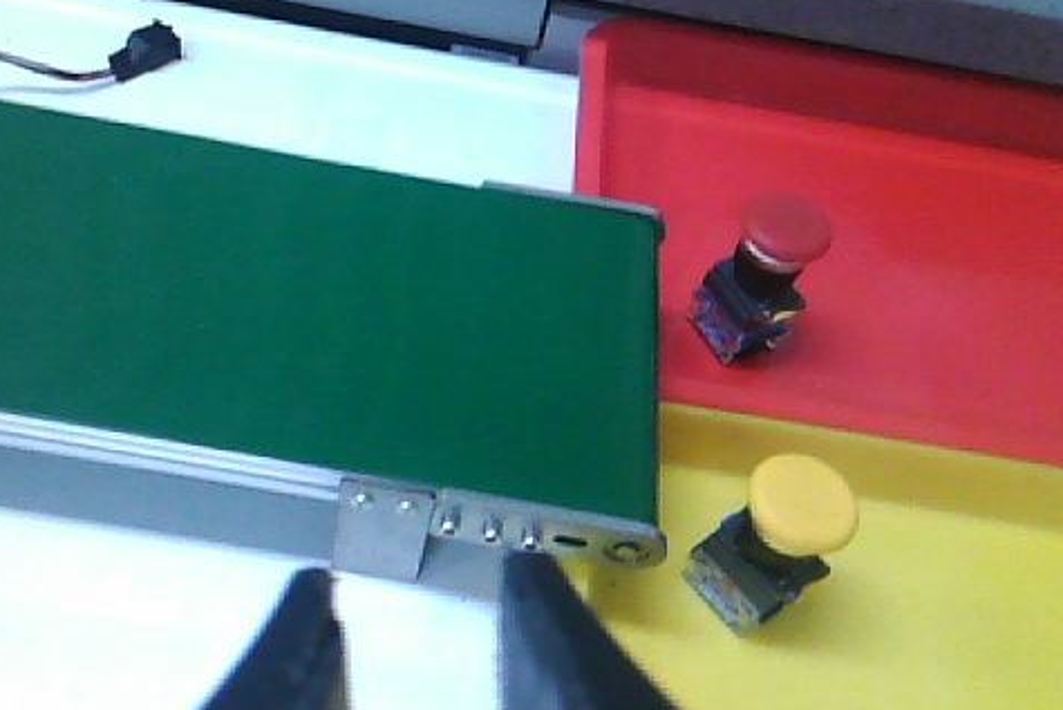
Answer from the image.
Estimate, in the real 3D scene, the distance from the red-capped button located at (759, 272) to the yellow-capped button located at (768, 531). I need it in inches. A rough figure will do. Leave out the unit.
5

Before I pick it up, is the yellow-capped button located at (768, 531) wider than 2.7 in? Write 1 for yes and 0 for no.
0

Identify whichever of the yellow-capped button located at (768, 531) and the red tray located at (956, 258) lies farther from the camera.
red tray

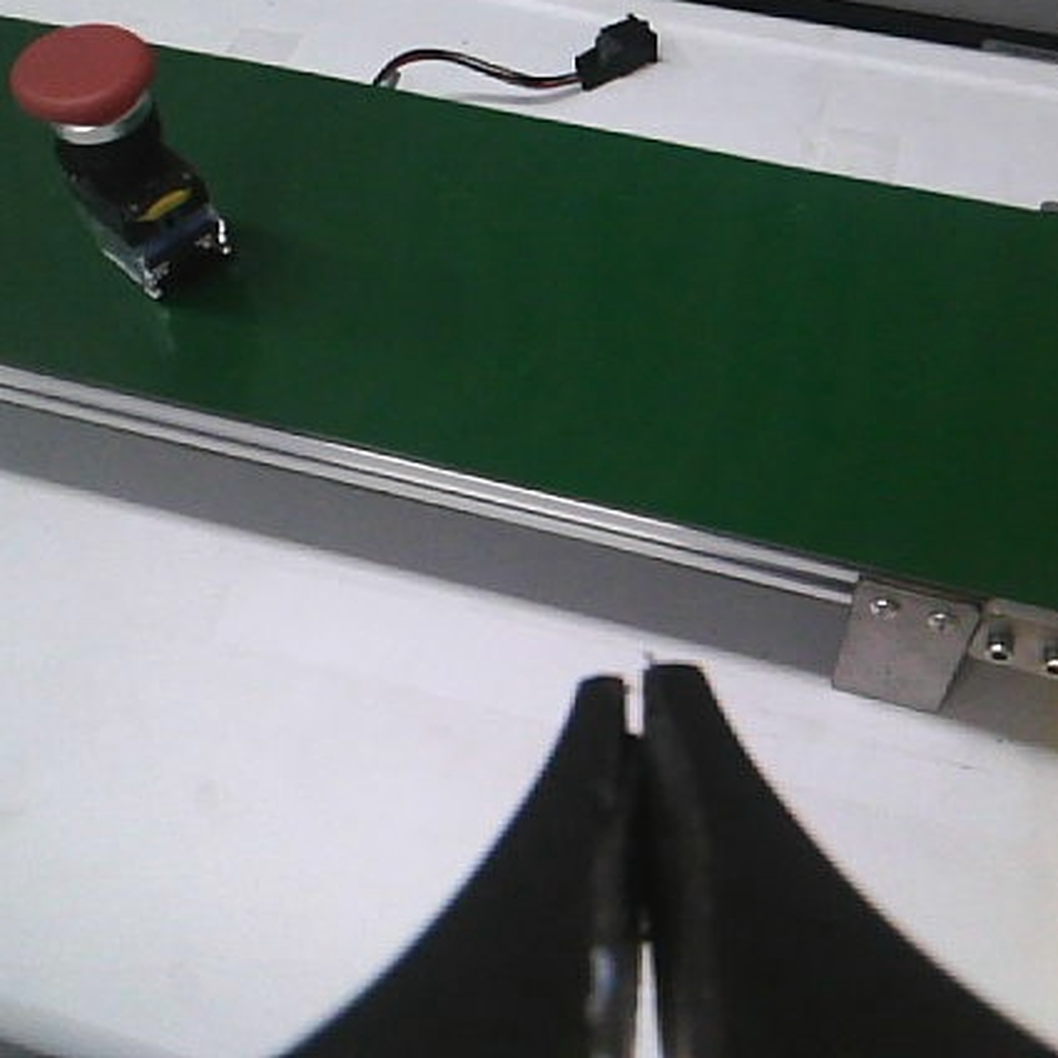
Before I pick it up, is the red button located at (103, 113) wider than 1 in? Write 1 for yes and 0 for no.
1

